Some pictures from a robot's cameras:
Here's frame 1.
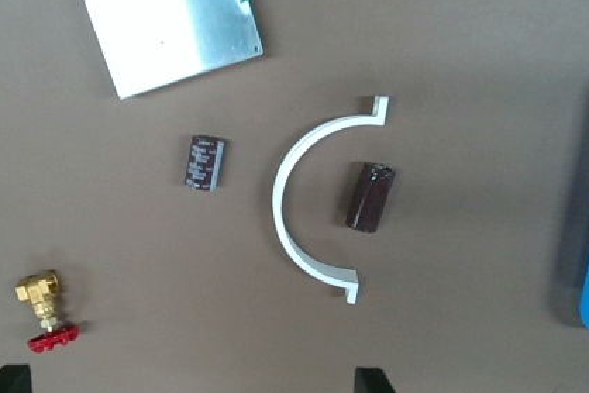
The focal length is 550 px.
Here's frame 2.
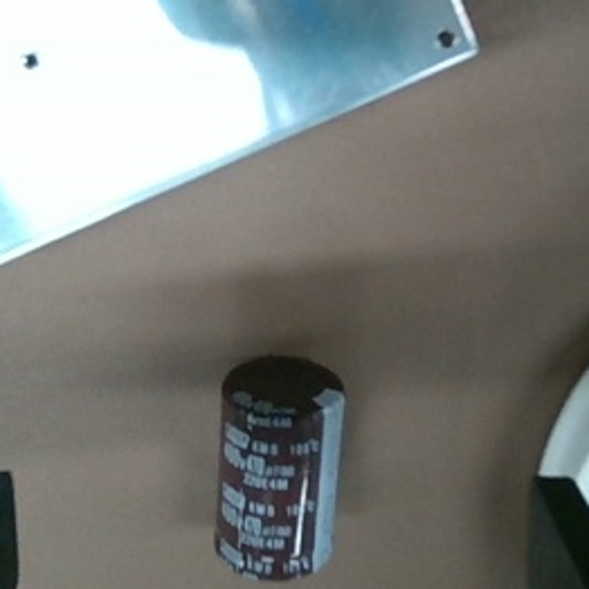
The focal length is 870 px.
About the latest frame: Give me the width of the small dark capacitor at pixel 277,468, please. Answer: 28mm.
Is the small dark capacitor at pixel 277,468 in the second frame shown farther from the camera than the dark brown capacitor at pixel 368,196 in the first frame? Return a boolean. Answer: False
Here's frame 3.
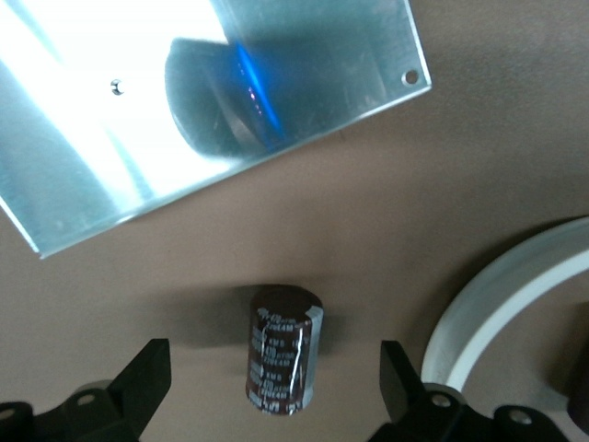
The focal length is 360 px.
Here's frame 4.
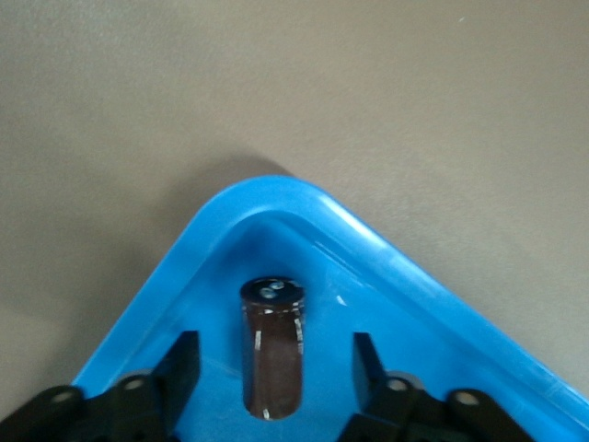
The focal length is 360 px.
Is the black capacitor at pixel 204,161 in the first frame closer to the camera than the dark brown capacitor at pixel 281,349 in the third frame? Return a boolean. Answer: False
